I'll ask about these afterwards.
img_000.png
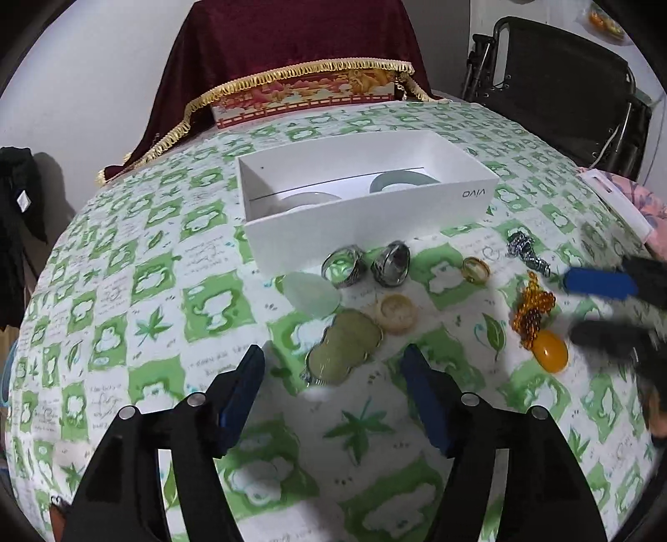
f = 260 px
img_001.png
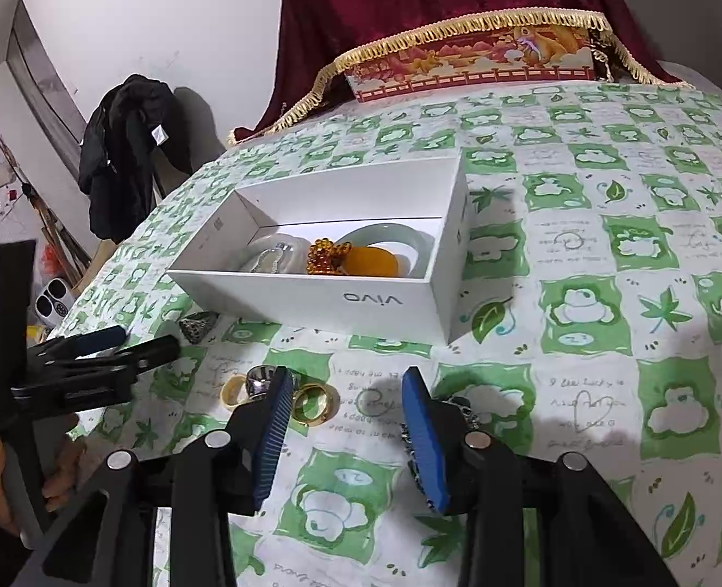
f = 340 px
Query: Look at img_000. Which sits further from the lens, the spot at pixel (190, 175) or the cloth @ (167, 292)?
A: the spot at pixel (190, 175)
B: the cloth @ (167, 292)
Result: A
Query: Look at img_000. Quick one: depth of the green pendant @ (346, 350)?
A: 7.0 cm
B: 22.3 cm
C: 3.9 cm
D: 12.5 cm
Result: D
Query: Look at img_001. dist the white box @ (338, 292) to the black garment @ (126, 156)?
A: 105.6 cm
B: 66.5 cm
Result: A
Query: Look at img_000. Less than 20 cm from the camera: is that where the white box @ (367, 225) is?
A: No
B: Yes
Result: B
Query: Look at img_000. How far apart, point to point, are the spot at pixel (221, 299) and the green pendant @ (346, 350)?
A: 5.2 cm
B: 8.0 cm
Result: B
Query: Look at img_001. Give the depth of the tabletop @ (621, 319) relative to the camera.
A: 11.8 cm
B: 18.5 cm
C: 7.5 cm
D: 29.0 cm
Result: A
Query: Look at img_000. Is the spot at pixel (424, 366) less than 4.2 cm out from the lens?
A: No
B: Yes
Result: A
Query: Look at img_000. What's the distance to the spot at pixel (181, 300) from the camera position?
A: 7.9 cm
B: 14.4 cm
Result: B
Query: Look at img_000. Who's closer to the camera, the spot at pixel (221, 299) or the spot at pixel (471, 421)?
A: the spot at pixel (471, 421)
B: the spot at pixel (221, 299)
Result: A
